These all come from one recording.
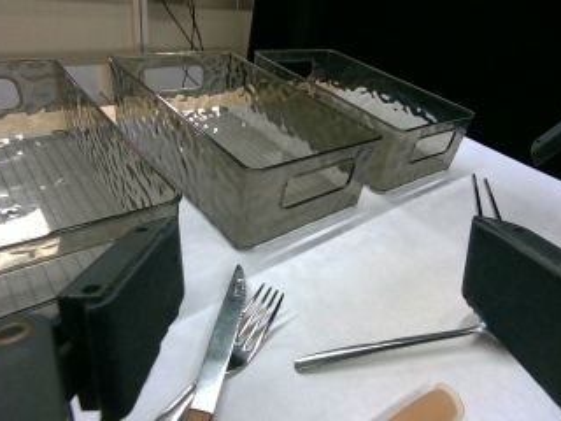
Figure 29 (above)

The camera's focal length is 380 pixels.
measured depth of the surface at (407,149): 0.392 metres
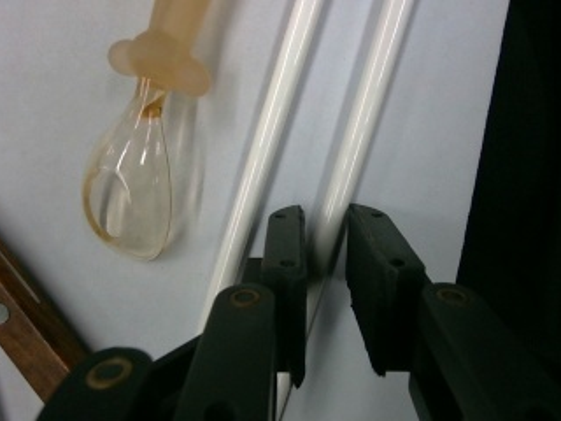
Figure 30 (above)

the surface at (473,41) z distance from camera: 0.101 metres
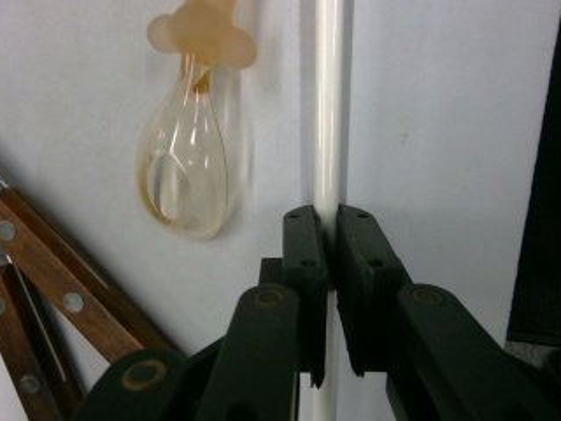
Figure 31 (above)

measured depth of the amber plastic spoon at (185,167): 0.108 metres
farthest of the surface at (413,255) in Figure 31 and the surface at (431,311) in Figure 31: The surface at (413,255) in Figure 31
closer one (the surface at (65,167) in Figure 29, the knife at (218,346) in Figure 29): The knife at (218,346) in Figure 29
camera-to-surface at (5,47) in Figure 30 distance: 0.112 metres
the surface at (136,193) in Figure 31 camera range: 0.114 metres
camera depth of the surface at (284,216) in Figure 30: 0.097 metres
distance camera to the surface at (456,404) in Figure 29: 0.213 metres
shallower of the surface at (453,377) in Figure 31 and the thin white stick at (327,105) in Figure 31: The surface at (453,377) in Figure 31
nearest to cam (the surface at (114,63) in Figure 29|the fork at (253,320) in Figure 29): The fork at (253,320) in Figure 29
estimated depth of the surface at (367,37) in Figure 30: 0.103 metres
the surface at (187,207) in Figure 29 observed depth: 0.341 metres
